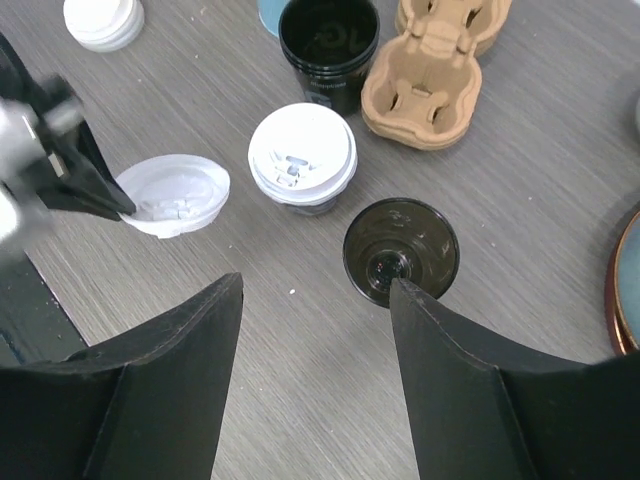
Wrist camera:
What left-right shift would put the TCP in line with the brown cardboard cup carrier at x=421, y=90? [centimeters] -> right 10.7 cm
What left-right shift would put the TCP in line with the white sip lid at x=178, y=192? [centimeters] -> left 11.4 cm
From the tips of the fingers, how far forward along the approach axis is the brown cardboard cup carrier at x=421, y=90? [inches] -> about 11.9 in
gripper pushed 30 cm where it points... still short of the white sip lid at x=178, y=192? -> nope
